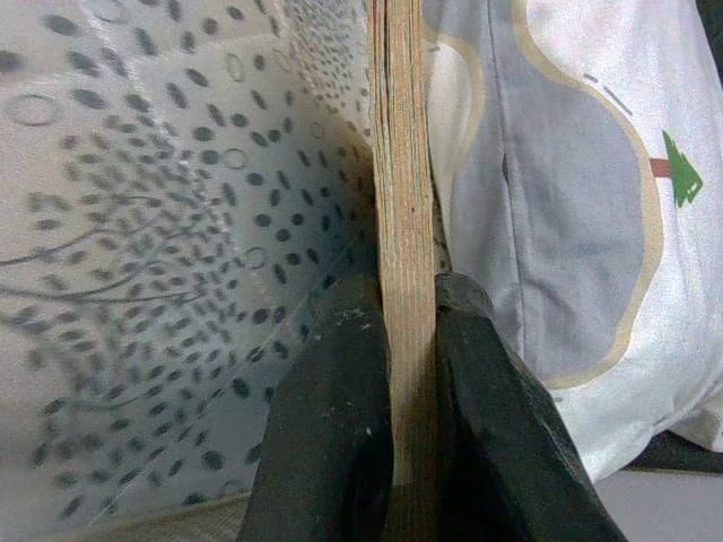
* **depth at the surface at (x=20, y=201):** 4 inches
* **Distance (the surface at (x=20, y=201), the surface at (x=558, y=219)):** 9 inches
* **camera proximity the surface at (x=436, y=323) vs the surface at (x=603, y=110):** the surface at (x=436, y=323)
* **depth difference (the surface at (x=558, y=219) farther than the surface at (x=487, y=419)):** 7 inches
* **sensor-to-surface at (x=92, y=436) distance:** 4 inches
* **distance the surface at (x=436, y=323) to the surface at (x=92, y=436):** 3 inches
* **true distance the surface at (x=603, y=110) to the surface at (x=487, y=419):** 9 inches
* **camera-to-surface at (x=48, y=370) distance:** 4 inches
